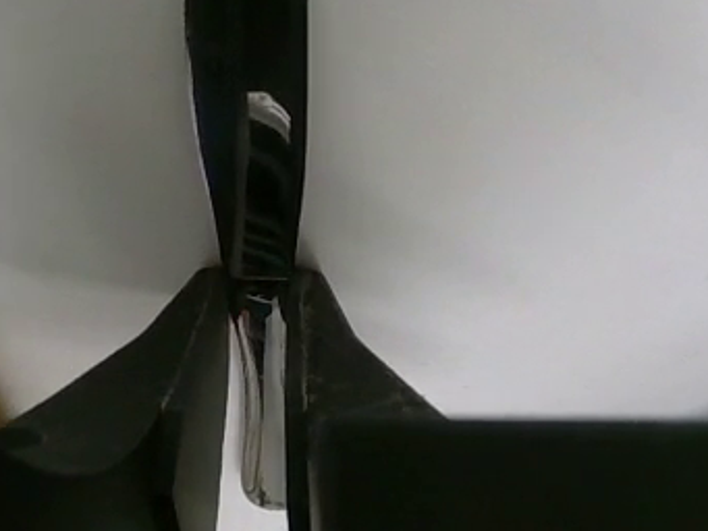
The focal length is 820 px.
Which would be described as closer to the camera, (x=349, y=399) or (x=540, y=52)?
(x=349, y=399)

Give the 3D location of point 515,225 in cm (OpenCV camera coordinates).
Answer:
(2.7, -0.7, 13.7)

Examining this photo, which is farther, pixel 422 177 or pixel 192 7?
pixel 422 177

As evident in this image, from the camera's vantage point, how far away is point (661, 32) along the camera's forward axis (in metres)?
0.107

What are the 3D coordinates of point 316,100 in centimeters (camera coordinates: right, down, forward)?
(-0.5, -2.3, 11.4)

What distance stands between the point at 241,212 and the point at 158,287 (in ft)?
0.094

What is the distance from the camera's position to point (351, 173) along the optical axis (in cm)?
12.6

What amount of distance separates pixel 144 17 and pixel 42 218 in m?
0.046

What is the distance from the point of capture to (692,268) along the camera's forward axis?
0.149m

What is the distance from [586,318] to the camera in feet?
0.524

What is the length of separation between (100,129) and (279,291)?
0.045m

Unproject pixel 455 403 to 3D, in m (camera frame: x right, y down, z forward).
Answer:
(0.022, 0.030, 0.186)

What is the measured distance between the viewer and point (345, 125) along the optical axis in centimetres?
11.8

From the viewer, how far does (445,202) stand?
13.2 cm

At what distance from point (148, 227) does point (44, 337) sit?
4.2 cm

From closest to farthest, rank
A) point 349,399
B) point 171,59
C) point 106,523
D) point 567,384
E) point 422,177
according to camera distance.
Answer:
point 106,523
point 349,399
point 171,59
point 422,177
point 567,384

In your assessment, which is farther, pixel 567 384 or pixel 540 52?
pixel 567 384

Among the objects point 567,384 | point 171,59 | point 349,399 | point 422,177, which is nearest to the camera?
point 349,399

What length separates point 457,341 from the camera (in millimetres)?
165

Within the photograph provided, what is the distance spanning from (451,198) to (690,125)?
3.6 cm

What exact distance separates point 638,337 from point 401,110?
0.078 metres

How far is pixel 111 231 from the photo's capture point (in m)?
0.134

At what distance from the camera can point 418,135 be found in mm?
120
